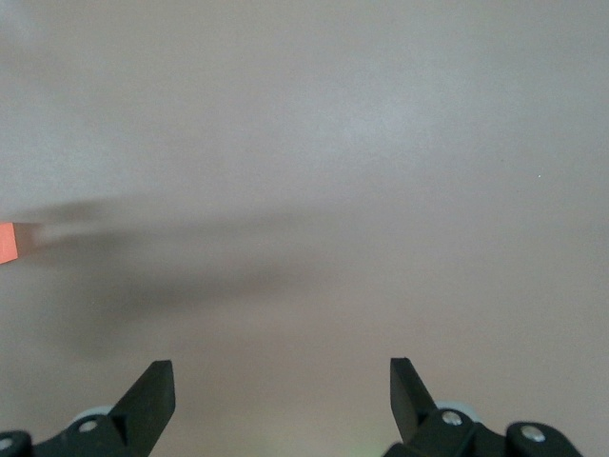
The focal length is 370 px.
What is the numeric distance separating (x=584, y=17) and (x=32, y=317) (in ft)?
3.35

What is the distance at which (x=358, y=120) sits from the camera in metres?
0.57

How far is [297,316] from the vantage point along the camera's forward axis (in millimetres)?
639

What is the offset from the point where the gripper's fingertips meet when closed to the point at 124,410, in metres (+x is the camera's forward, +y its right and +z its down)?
(-0.048, -0.047, -0.002)

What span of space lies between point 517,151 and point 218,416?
69.1 centimetres

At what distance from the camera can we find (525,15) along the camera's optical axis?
0.54 meters

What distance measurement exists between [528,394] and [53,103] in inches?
37.28

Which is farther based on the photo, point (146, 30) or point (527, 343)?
point (527, 343)

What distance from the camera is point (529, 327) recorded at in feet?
2.06

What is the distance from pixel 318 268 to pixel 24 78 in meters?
0.56

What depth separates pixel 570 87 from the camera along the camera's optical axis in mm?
556

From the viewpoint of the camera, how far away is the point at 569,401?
0.65 metres

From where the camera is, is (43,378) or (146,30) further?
(43,378)

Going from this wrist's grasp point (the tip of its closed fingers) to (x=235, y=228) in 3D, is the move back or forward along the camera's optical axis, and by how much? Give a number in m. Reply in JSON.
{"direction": "forward", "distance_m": 0.449}

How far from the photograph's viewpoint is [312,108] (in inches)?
22.59

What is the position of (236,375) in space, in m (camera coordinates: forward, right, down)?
(0.663, -0.127, 0.263)

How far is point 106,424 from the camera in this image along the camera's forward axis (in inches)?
4.15

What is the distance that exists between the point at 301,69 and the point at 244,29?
0.343 ft

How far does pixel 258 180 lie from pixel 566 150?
19.27 inches

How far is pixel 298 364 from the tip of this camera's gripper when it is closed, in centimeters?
52.3

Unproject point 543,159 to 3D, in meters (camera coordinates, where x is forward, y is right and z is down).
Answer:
(0.577, 0.374, -0.111)

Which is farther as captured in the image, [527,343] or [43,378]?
[43,378]

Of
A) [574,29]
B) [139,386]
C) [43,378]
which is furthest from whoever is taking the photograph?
[43,378]

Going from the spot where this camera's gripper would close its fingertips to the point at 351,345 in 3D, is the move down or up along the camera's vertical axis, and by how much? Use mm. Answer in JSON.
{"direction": "down", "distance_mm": 142}

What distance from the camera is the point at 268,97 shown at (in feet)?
1.88

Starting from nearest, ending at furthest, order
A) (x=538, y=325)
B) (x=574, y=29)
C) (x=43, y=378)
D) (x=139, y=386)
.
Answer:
(x=139, y=386) → (x=574, y=29) → (x=538, y=325) → (x=43, y=378)

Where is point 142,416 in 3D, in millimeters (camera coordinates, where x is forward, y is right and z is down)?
(121, -55, 62)
